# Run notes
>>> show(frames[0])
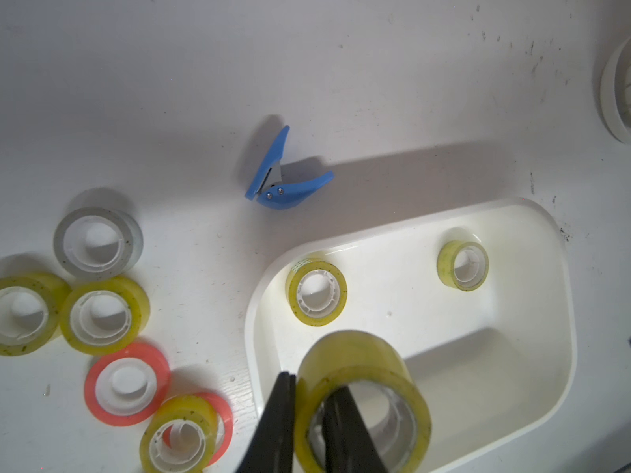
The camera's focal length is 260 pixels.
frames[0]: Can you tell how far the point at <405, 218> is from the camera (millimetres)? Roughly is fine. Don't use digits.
two hundred forty-seven millimetres
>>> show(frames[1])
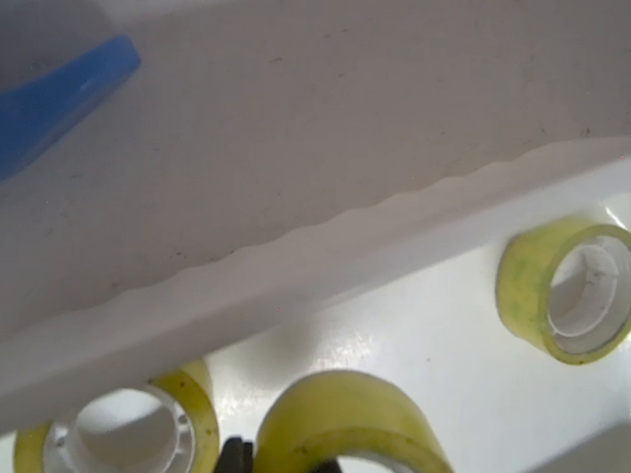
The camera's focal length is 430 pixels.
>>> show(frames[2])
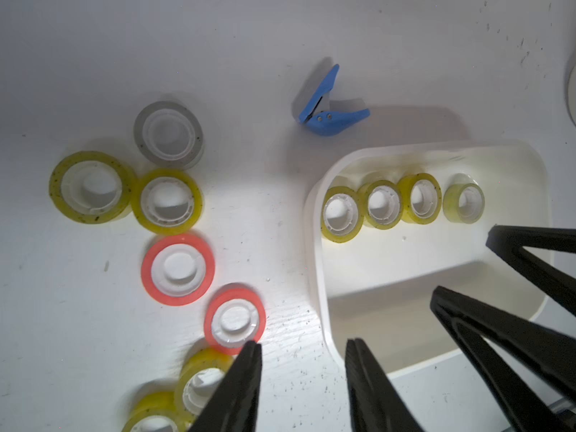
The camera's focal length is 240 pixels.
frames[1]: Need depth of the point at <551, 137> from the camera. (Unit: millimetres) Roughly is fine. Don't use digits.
one hundred fifty millimetres
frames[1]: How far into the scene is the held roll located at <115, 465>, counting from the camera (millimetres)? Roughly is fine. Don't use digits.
one hundred twenty-four millimetres
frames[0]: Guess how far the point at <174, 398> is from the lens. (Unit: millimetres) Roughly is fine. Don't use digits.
two hundred three millimetres
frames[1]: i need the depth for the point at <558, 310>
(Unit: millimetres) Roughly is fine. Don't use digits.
one hundred fifty-five millimetres
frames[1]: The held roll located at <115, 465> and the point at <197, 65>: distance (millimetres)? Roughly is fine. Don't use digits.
one hundred nine millimetres
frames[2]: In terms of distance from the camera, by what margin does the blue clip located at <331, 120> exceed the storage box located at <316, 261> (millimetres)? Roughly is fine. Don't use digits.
forty-three millimetres
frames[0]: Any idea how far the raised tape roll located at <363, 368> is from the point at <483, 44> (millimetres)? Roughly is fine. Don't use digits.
three hundred nineteen millimetres
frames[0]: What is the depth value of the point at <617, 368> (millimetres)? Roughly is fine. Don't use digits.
three hundred eighteen millimetres
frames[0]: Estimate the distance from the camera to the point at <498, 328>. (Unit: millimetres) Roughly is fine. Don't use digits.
two hundred sixty-eight millimetres
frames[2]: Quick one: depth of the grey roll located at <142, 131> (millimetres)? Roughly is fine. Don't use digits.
one hundred eighty-seven millimetres
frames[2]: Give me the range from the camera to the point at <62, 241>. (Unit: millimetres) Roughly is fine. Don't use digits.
one hundred ninety-three millimetres
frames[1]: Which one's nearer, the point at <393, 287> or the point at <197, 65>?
the point at <197, 65>
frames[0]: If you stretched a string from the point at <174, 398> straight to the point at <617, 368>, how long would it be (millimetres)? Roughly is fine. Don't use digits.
four hundred seventy-seven millimetres
